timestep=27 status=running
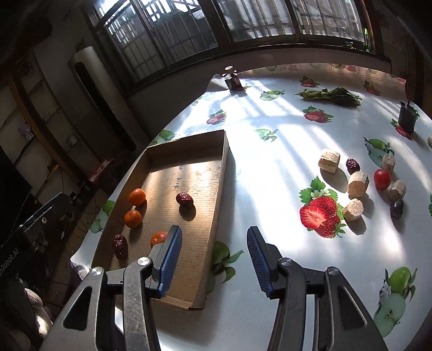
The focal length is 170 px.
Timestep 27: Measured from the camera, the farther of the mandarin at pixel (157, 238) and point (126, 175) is point (126, 175).
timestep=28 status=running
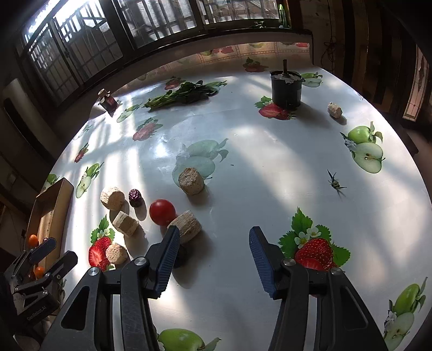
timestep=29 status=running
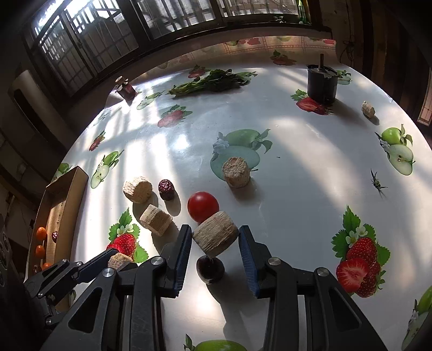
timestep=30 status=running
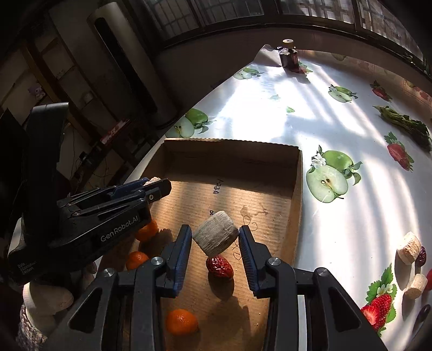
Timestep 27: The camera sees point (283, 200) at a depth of 21.3 centimeters.
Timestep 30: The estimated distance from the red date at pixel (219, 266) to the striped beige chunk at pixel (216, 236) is 5.5 centimeters.
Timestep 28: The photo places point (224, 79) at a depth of 38.7 centimeters.
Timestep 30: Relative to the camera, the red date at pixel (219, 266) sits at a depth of 14.4 centimeters.
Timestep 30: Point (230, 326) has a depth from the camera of 12.2 centimeters.
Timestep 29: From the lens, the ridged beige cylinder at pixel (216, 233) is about 10.8 centimeters away.
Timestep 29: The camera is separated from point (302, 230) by 13.3 centimeters.
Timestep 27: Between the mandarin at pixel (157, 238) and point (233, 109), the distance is 40.7 centimeters.
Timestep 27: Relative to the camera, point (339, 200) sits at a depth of 17.7 centimeters.
